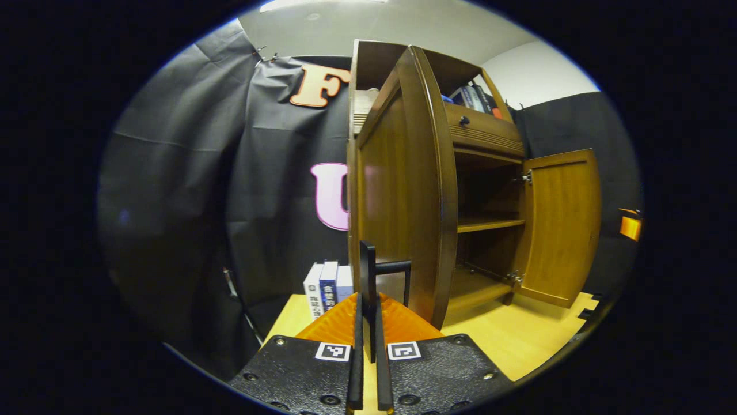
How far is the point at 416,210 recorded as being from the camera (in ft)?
0.444

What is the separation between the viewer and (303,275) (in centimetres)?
68.0

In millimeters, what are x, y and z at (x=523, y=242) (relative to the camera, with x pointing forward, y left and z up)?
(441, -518, -118)

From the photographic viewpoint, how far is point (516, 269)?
45.8 cm

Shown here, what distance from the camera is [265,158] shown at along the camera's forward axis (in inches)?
21.25

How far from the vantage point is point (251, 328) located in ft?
1.554

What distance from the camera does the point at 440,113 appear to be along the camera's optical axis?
0.110m

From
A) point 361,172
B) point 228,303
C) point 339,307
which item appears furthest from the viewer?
point 228,303

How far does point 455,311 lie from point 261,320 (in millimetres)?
715

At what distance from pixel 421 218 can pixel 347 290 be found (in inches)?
12.46

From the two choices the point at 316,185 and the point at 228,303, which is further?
the point at 316,185

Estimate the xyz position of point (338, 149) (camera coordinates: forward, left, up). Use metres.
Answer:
(0.704, 0.115, 0.282)

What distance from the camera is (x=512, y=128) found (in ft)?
1.339

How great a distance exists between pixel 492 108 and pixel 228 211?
3.374 feet

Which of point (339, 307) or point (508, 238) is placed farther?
point (508, 238)

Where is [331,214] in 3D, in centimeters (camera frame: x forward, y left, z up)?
(71.4, 13.9, -1.4)

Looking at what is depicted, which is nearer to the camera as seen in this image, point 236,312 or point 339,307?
point 339,307

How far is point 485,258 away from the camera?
65.3cm

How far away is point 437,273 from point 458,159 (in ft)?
1.557

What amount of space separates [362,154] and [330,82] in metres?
0.697

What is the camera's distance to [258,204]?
1.750 ft

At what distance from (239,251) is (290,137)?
0.489 metres

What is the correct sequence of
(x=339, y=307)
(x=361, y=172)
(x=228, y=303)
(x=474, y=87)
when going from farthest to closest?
1. (x=474, y=87)
2. (x=228, y=303)
3. (x=361, y=172)
4. (x=339, y=307)
